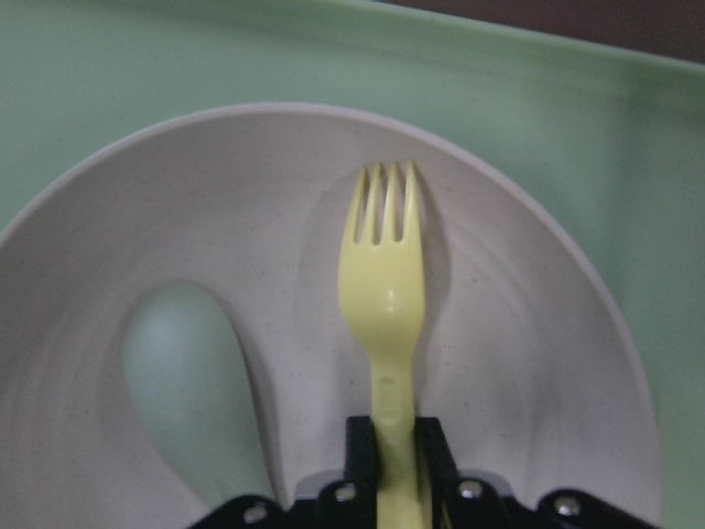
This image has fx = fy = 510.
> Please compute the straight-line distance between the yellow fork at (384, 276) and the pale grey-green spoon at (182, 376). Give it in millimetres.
approx. 75 millimetres
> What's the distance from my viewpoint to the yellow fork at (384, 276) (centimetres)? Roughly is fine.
approx. 15 centimetres
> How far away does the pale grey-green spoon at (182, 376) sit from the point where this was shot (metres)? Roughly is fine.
approx. 0.17 metres
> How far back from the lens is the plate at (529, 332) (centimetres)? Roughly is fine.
approx. 16 centimetres
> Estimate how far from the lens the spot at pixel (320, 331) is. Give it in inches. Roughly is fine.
approx. 7 inches
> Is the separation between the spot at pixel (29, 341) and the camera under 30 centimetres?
yes
